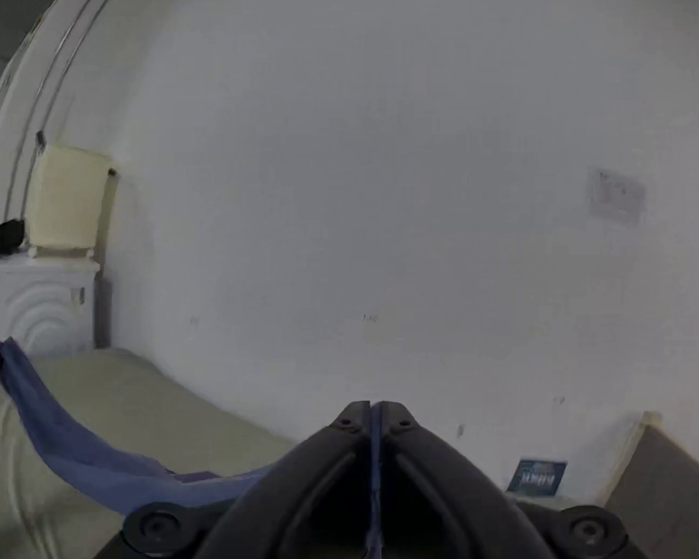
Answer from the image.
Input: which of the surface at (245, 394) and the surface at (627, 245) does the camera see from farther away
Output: surface at (245, 394)
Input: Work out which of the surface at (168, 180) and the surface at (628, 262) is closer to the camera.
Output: surface at (628, 262)
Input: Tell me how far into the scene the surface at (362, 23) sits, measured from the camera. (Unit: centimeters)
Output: 83.2
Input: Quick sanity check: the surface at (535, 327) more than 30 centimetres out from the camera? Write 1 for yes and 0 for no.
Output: 1
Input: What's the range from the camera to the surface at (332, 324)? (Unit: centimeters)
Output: 88.7
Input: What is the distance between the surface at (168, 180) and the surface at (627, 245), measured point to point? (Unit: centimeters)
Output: 163.7
